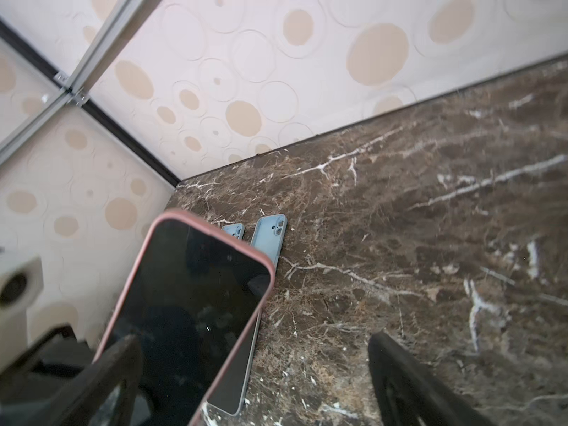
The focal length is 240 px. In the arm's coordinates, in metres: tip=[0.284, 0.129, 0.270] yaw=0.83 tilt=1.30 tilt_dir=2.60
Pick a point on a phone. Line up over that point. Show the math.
Phone: at (195, 295)
Where the gripper would land: (394, 413)
Gap right in the image ≈ -0.040 m
Gap up in the image ≈ 0.031 m
Image right, in the arm's axes = (cos(yaw), sin(yaw)) = (cos(0.83), sin(0.83)) = (0.675, 0.738)
Image up, in the arm's axes = (-sin(yaw), cos(yaw)) = (-0.738, 0.675)
Move = gap right × image right + gap up × image up = -0.040 × (0.675, 0.738) + 0.031 × (-0.738, 0.675) = (-0.050, -0.009) m
Goal = tip + move = (0.284, 0.129) + (-0.050, -0.009) = (0.234, 0.120) m
Length of the move = √((-0.050)² + (-0.009)²) = 0.051 m
Already lined up (within 0.02 m)? 0.051 ≥ 0.02, so no
